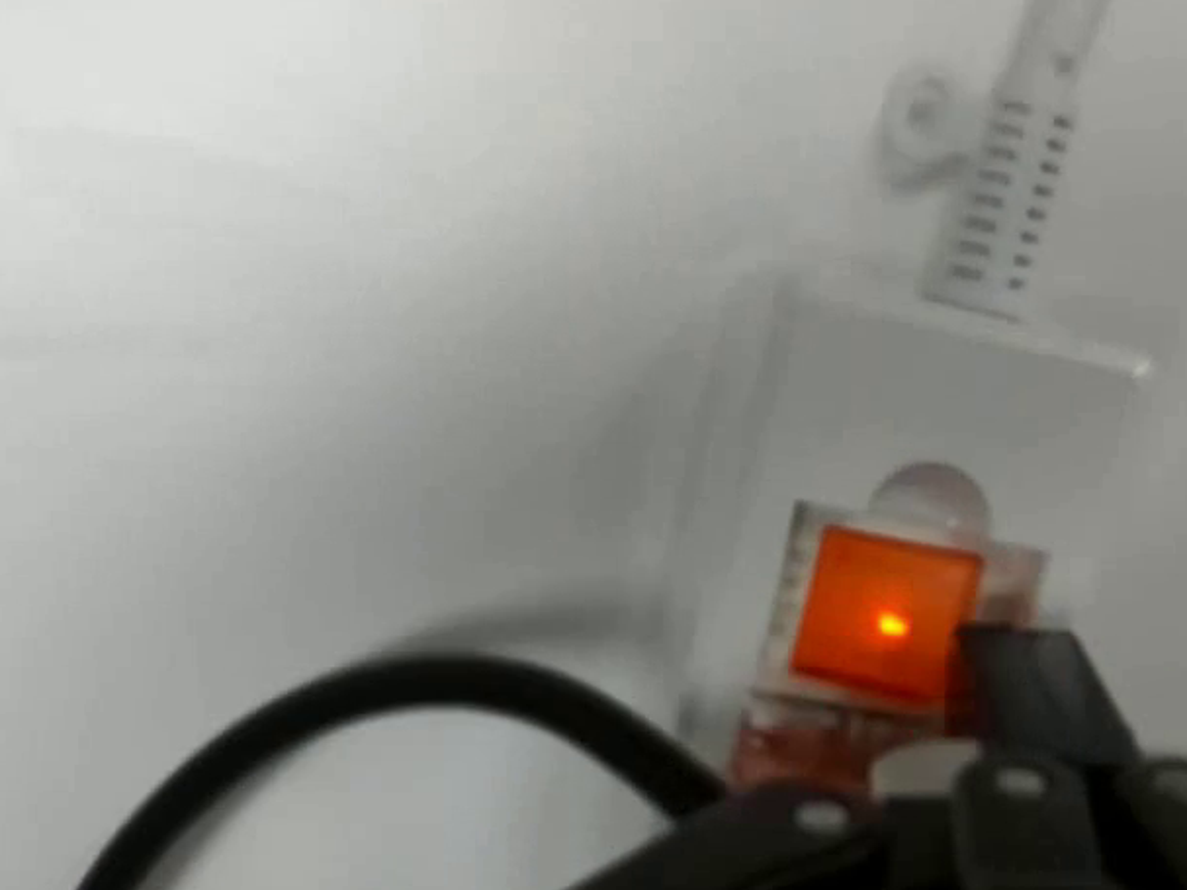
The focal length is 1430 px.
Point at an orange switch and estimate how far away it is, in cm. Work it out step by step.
Position in the image: (890, 589)
Endpoints: (868, 690), (905, 542)
Size in pixels = sqrt((905 - 868)^2 + (690 - 542)^2) = 153 px
Actual size ≈ 2.0 cm
Depth = focal length * actual size / size in pixels = 1430 * 2.0 / 153 = 18.7 cm
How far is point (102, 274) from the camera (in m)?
0.190
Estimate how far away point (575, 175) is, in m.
0.196
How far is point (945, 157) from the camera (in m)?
0.202
